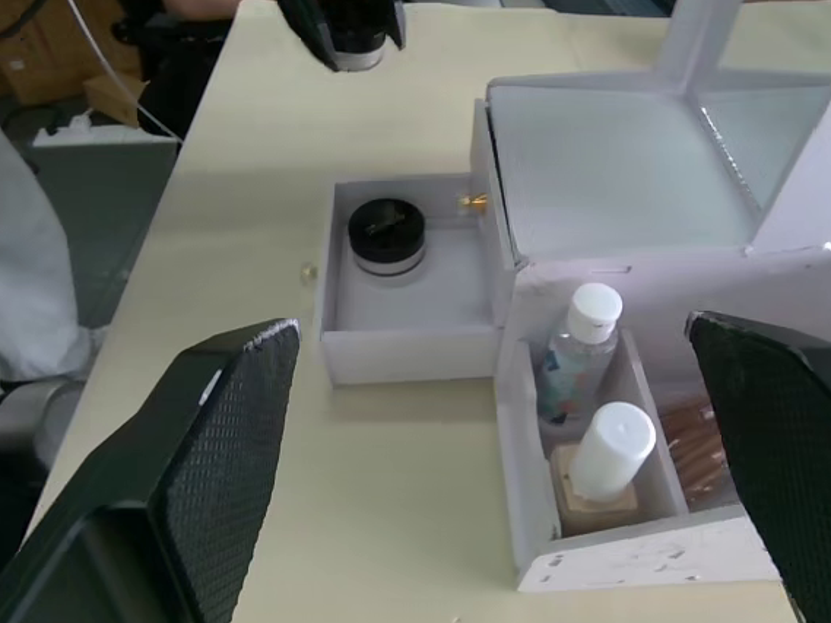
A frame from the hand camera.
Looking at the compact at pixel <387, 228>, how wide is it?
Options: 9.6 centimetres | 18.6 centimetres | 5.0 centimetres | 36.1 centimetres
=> 5.0 centimetres
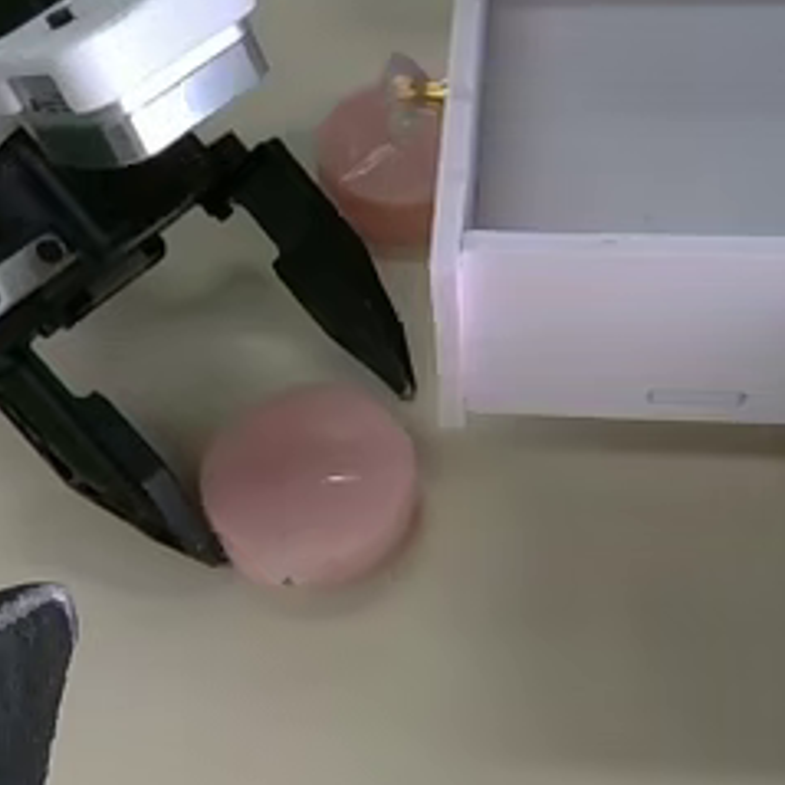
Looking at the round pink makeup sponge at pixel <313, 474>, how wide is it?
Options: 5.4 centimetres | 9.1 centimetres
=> 5.4 centimetres
